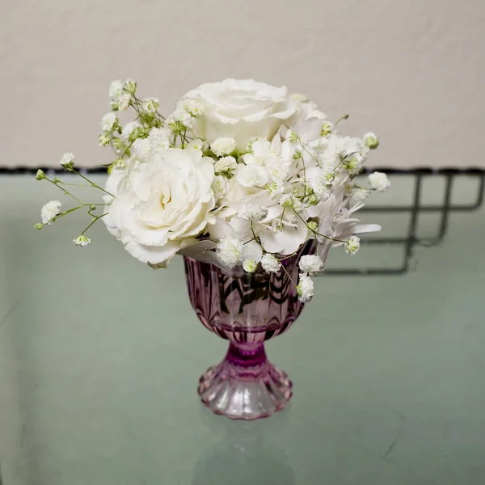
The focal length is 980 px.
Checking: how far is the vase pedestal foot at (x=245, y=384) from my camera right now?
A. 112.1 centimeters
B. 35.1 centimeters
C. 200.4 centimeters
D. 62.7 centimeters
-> D
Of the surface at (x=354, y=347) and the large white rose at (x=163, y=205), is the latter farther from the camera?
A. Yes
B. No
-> B
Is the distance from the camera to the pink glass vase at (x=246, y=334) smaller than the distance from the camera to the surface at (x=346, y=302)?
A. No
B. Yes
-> B
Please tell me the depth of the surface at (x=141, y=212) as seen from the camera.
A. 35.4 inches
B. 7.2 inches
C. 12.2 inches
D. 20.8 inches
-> D
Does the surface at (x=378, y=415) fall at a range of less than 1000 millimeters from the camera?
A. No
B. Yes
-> B
